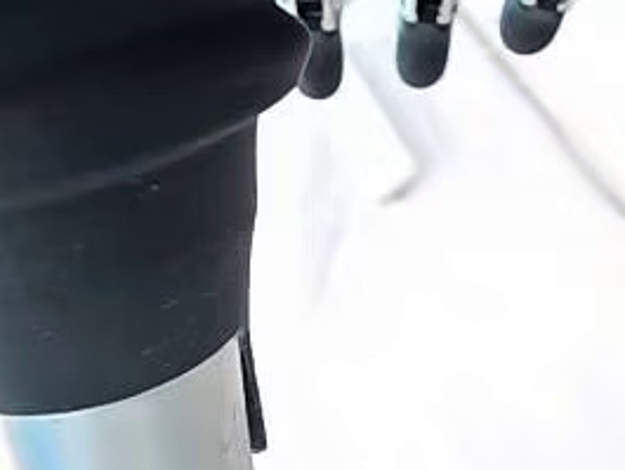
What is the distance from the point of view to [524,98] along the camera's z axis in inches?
30.99

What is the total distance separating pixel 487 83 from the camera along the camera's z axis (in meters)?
0.811

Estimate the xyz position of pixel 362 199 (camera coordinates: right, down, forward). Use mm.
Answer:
(60, -42, 853)

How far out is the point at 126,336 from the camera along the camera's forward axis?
6.2 centimetres

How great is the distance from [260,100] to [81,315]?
23 millimetres

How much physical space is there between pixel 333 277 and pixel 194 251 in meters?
0.789

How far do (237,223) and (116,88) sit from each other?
0.018 meters

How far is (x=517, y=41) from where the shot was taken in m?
0.175

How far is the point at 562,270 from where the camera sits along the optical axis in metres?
0.737

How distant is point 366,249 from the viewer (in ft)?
2.743

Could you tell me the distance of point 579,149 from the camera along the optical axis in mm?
748

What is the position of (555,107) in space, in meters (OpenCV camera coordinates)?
(0.257, -0.135, 0.746)

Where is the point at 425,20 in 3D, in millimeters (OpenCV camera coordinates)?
(27, -52, 172)

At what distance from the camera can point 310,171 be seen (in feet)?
2.931

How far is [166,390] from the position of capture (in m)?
0.065
